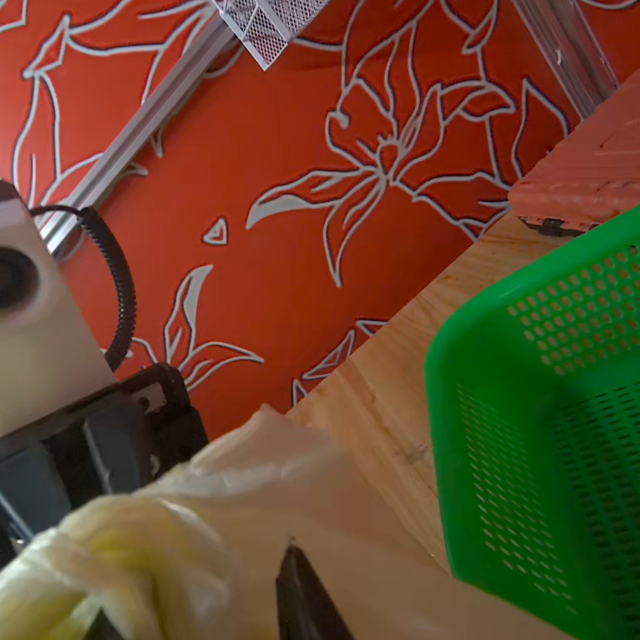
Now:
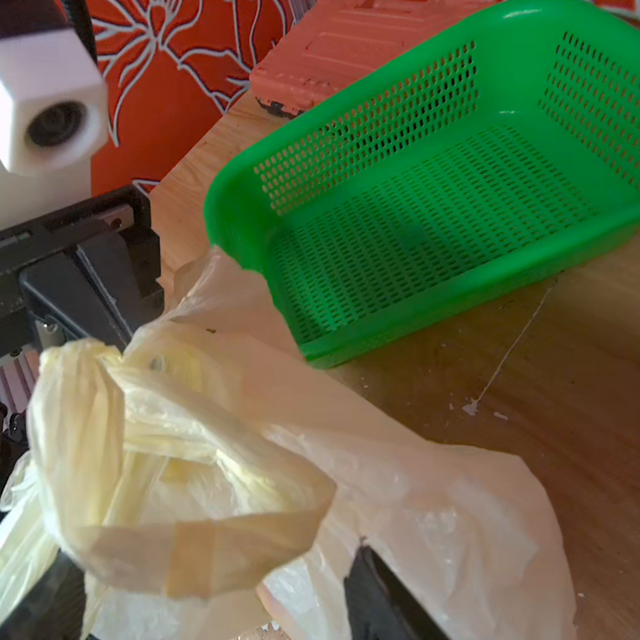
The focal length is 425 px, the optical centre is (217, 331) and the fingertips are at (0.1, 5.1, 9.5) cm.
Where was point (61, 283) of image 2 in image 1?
[30, 481]
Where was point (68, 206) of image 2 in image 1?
[101, 388]
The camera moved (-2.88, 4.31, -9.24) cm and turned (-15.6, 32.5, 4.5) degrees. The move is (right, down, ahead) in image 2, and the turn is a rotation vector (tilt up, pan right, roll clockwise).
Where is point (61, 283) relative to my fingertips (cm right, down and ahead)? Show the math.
In image 1: (30, 481)
Lens distortion: small
Corrected for the turn = (30, 481) rotated by (15.6, -32.5, -4.5) degrees = (-355, 439)
Shift in x = -355 - 61 = -416 px
Pixels from centre = -355 - 217 = -572 px
Depth = (focal length × move right - pixels from centre × move ahead) / shift = (425 × (-2.88) - (-572) × (-9.24)) / (-416) = (-1224 - 5285.28) / (-416) = -6509.28 / (-416) = 15.6 cm
Right of the camera ≈ -5.7 cm
Down from the camera ≈ -1.6 cm
Offset = (right, down, depth) - fingertips = (-5.7, -1.6, 15.6) - (0.1, 5.1, 9.5) = (-5.8, -6.7, 6.1) cm
Would the fingertips close on that exact spot? no
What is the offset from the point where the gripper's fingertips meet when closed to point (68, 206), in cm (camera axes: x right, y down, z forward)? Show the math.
In image 1: (101, 388)
Lens distortion: small
Corrected for the turn = (101, 388) rotated by (15.6, -32.5, -4.5) degrees = (-248, 293)
Shift in x = -248 - 68 = -316 px
Pixels from centre = -248 - 217 = -465 px
Depth = (focal length × move right - pixels from centre × move ahead) / shift = (425 × (-2.88) - (-465) × (-9.24)) / (-316) = (-1224 - 4296.6) / (-316) = -5520.6 / (-316) = 17.5 cm
Right of the camera ≈ -6.1 cm
Down from the camera ≈ -4.8 cm
Offset = (right, down, depth) - fingertips = (-6.1, -4.8, 17.5) - (0.1, 5.1, 9.5) = (-6.2, -9.9, 8.0) cm
Would the fingertips close on that exact spot? no
